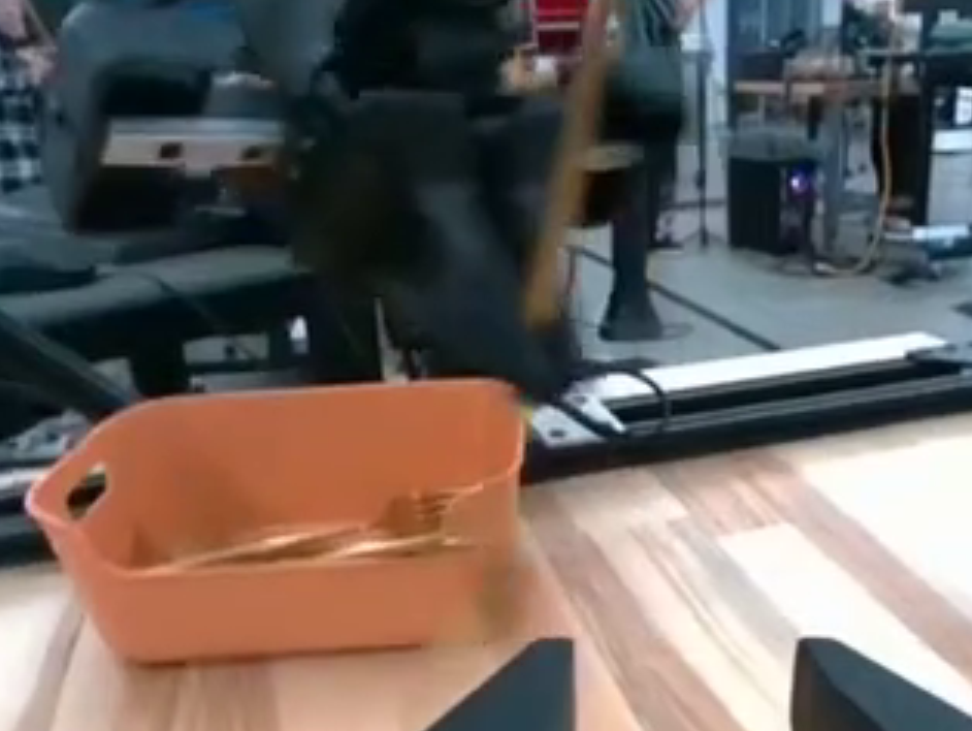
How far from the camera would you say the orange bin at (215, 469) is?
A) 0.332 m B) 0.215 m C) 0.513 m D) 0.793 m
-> C
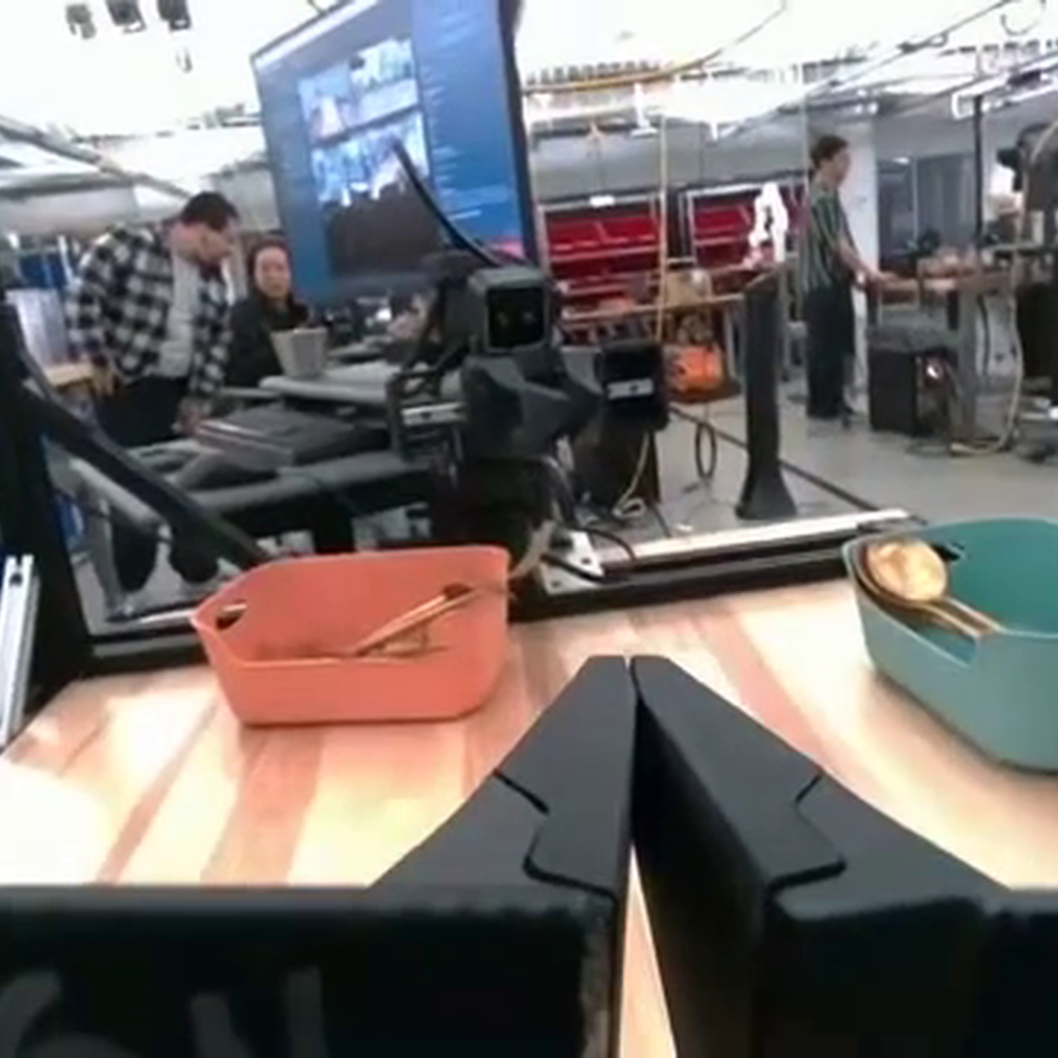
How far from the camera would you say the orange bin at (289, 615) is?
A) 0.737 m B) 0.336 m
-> A
